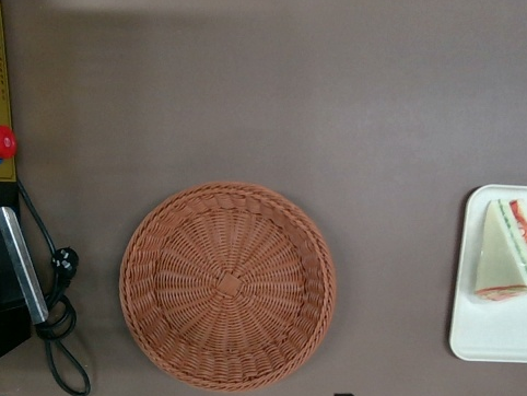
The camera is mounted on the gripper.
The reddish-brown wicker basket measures 290mm across.
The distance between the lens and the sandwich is 561mm.
